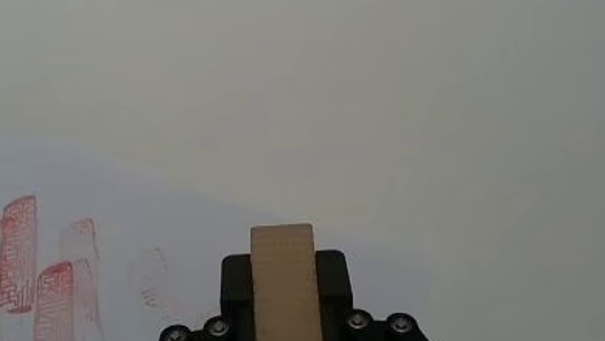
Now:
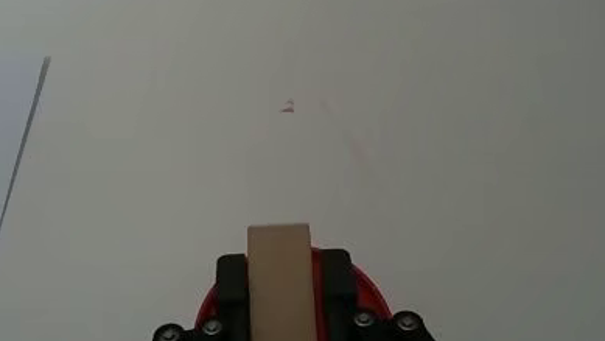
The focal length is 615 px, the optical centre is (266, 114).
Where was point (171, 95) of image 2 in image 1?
out of view
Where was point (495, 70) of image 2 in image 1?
out of view
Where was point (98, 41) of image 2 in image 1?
[490, 238]
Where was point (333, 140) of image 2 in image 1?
out of view
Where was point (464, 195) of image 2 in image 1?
out of view
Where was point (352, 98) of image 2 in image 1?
out of view
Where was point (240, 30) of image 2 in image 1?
out of view
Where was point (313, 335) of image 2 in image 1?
moved
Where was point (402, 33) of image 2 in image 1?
out of view
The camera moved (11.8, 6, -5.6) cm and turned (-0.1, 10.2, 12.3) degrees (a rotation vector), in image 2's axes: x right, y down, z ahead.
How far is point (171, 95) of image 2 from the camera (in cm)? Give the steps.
Same point in image 1: out of view, so can't triangulate
Depth ≈ 25.3 cm
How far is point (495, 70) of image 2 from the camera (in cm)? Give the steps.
Same point in image 1: out of view, so can't triangulate
Depth ≈ 25.5 cm
